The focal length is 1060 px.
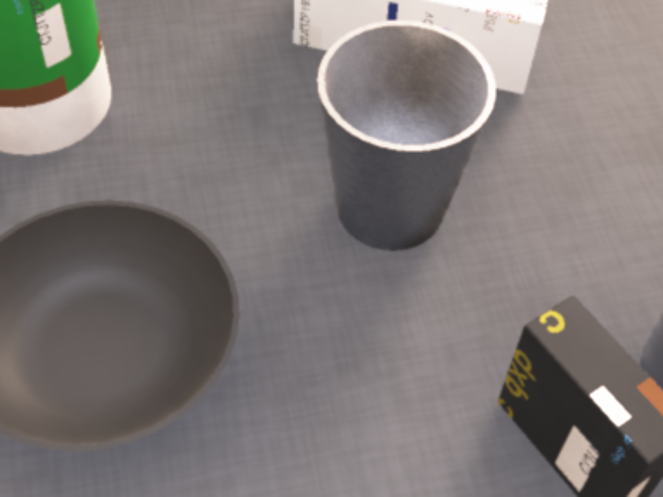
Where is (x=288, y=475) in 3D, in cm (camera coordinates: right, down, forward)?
(-2.1, 10.8, 51.1)

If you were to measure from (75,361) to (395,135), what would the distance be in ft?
0.700

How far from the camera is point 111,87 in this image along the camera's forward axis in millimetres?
650

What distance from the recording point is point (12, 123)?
595 millimetres

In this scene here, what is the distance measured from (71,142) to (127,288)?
4.34 inches

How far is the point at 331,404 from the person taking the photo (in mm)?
533

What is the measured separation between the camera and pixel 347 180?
0.545 metres

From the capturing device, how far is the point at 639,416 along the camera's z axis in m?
0.450

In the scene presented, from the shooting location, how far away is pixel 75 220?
0.560 meters

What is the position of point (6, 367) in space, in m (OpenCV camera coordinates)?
(-0.160, 0.059, 0.529)

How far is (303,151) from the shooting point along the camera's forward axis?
2.054 feet

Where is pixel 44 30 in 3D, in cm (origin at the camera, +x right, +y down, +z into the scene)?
(-14.8, -11.2, 54.9)

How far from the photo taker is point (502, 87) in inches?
25.91

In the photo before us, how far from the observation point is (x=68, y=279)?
0.562 m
